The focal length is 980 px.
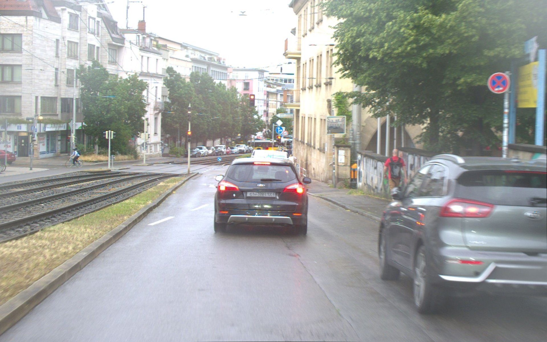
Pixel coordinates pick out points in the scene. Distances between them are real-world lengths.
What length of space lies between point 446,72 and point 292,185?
995cm

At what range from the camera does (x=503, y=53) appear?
23.1 metres

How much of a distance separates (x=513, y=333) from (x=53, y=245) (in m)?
7.37

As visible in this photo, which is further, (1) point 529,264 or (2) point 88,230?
(2) point 88,230

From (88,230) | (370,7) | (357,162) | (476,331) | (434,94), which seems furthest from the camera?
(357,162)

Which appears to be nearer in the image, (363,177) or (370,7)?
(370,7)

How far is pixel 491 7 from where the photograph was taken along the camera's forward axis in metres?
23.5

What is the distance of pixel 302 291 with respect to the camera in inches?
432

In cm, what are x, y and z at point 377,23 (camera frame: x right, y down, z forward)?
(263, -357, 2436)

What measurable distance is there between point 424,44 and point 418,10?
5.18 ft

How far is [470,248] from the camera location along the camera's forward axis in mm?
8801

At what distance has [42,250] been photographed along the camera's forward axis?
1320cm

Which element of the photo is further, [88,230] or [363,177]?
[363,177]

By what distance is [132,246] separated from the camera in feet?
51.7

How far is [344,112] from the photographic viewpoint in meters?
50.4

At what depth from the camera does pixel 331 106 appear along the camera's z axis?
56.8 metres

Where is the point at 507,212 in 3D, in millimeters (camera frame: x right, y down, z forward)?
(2127, 399, 8812)

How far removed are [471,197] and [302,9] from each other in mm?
69382

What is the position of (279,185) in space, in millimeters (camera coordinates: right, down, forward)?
(140, 332, 17763)

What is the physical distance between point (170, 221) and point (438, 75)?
851 centimetres

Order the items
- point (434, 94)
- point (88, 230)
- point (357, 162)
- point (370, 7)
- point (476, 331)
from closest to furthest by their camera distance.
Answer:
point (476, 331), point (88, 230), point (370, 7), point (434, 94), point (357, 162)

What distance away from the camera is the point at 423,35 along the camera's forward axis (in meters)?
23.4

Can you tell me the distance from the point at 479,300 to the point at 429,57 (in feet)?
51.3
